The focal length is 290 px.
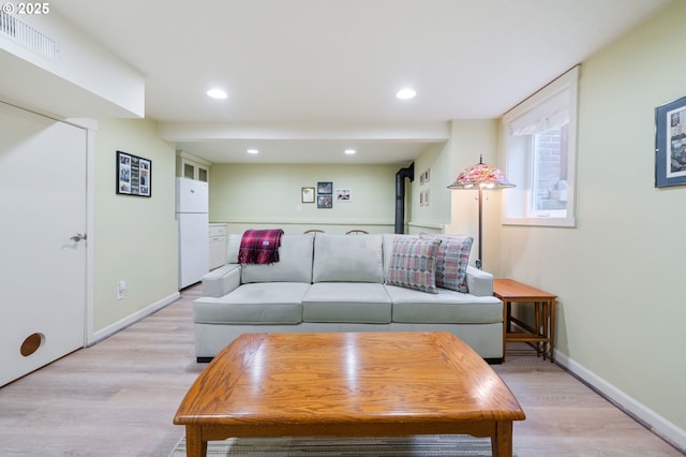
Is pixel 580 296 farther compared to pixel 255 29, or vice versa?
pixel 580 296

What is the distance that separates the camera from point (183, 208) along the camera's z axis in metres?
3.99

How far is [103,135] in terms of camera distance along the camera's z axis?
2.50 metres

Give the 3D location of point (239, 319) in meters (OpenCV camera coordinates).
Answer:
(-0.75, 0.66, 2.08)

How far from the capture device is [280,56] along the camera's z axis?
6.32 ft

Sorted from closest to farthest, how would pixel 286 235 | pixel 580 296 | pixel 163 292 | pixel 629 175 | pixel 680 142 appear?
pixel 680 142
pixel 629 175
pixel 580 296
pixel 286 235
pixel 163 292

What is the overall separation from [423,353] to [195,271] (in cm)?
394

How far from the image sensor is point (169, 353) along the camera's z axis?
89.3 inches

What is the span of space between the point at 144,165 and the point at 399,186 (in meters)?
3.83

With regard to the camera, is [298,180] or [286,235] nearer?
[286,235]

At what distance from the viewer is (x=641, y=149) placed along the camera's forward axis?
5.24 feet

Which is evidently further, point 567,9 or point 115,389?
point 115,389

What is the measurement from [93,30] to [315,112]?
1714 mm

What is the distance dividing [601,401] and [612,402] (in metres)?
0.05

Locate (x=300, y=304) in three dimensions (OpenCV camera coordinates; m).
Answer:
(-0.31, 0.56, 2.12)

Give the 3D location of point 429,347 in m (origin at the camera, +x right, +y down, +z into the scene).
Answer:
(0.43, 0.60, 1.45)

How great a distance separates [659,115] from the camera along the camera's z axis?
1.49 meters

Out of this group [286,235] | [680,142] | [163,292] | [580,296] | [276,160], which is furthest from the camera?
[276,160]

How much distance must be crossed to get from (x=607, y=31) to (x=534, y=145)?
122 cm

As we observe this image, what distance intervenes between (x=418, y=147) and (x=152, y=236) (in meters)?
3.55

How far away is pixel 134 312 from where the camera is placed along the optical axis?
2.91m

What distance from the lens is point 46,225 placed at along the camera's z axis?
2029 mm

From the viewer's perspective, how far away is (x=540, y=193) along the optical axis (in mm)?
2707
